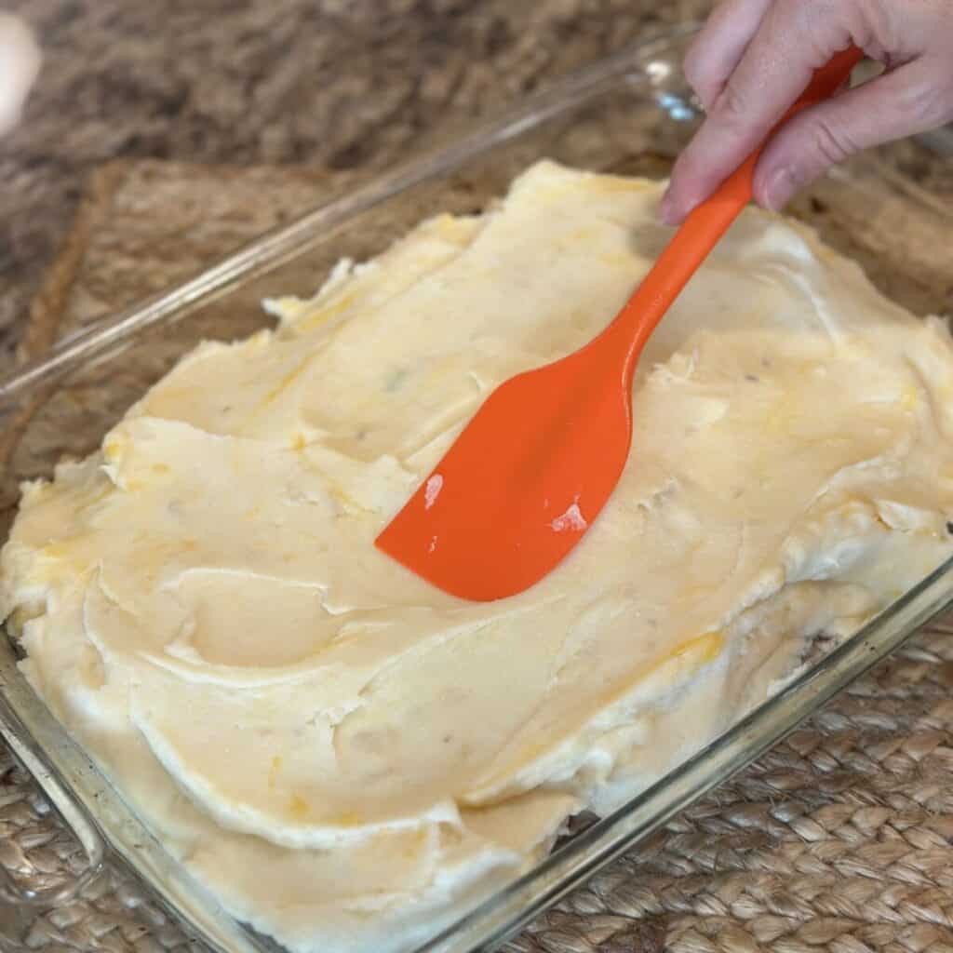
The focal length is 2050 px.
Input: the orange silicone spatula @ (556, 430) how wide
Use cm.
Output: 4.9 centimeters
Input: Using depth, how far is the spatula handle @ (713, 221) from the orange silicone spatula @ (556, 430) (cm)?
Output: 9.1 centimeters
